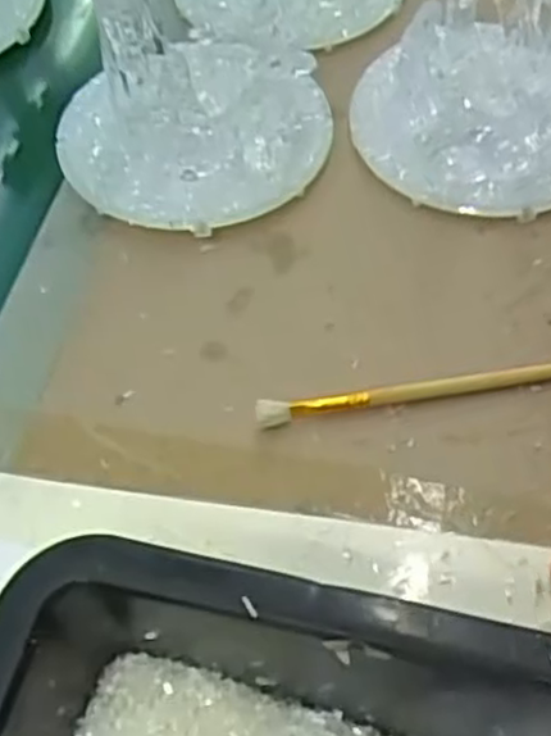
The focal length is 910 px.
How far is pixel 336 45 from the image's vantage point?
47.6 cm

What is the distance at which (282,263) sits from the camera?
400 mm

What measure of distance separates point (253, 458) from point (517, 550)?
0.103 metres

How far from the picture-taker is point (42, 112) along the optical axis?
2.007 ft

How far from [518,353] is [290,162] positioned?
14.0 centimetres

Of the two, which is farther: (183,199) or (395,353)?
(183,199)

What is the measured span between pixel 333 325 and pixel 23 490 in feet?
0.458

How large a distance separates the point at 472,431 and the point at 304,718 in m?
0.134

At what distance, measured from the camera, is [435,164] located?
16.08 inches

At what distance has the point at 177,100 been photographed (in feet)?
1.260

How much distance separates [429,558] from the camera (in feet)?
1.043

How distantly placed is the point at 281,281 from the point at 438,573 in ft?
0.482

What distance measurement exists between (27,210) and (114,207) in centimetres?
20.8

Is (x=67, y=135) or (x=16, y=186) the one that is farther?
(x=16, y=186)

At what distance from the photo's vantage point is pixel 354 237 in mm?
406

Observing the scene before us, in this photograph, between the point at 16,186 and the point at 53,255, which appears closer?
the point at 53,255

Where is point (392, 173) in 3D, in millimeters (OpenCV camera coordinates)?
(54, -89, 415)

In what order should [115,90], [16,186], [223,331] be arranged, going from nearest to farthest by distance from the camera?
[223,331] → [115,90] → [16,186]

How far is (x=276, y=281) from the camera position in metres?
0.396

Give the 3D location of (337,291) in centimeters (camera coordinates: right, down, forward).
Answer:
(2.7, -3.3, 39.0)

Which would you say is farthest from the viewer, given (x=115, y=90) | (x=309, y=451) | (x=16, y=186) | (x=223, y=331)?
(x=16, y=186)

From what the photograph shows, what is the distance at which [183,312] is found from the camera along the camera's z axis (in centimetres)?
39.0

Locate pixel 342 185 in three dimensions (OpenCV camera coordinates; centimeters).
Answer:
(3.1, -8.5, 42.2)
